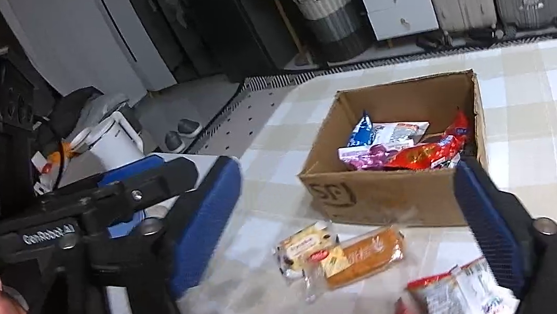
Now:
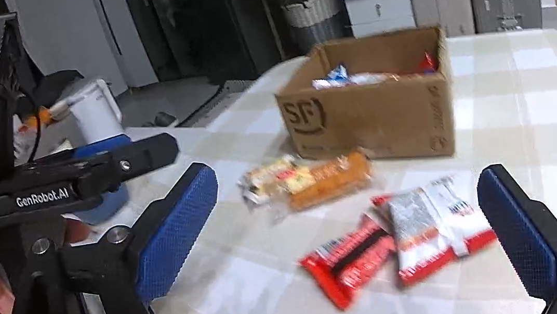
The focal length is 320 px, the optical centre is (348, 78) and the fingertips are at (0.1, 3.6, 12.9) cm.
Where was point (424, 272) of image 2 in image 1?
out of view
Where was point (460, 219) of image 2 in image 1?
out of view
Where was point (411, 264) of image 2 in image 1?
out of view
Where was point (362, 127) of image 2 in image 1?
[395, 206]
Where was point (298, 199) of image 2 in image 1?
[333, 281]
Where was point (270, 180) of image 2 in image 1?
[304, 256]
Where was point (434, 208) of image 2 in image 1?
[467, 306]
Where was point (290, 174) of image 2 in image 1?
[324, 255]
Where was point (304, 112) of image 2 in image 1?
[332, 192]
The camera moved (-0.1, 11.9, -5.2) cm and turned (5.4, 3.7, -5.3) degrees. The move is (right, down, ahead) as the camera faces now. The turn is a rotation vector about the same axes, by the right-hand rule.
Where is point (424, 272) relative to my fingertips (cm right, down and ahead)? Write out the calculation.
Match in image 1: out of view, so can't triangulate
Depth ≈ 22.2 cm
Right of the camera ≈ 6.2 cm
Down from the camera ≈ 15.8 cm
From the fingertips = (right, down, depth) − fingertips = (6.2, 15.8, 22.2) − (0.1, 3.6, 12.9) = (6.1, 12.2, 9.3) cm
Between the fingers? no
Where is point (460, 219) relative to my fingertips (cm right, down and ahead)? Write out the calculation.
Match in image 1: out of view, so can't triangulate
Depth ≈ 23.5 cm
Right of the camera ≈ 9.2 cm
Down from the camera ≈ 11.7 cm
From the fingertips = (right, down, depth) − fingertips = (9.2, 11.7, 23.5) − (0.1, 3.6, 12.9) = (9.1, 8.1, 10.6) cm
Between the fingers? no
